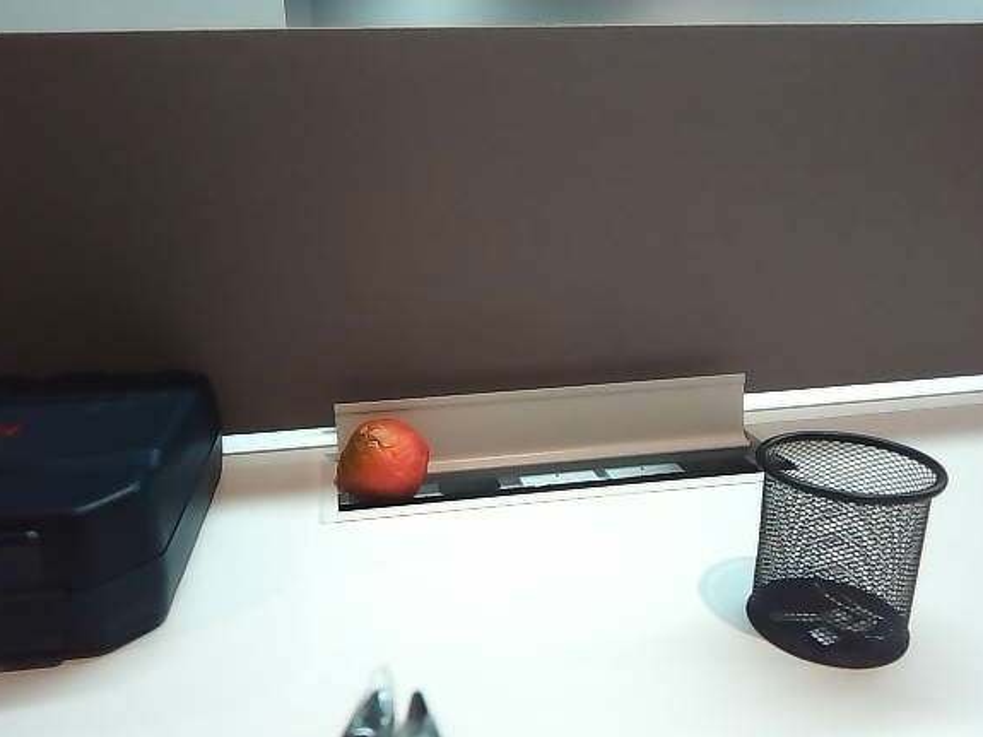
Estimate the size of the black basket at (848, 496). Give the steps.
Physical span ≈ 12.8 cm
Edge pixels: (806, 657), (859, 434)
Span in the image = √((859 − 806)² + (657 − 434)²) = 229 px
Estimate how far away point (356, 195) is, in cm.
62.4
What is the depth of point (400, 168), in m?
0.62
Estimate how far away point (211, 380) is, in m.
0.66
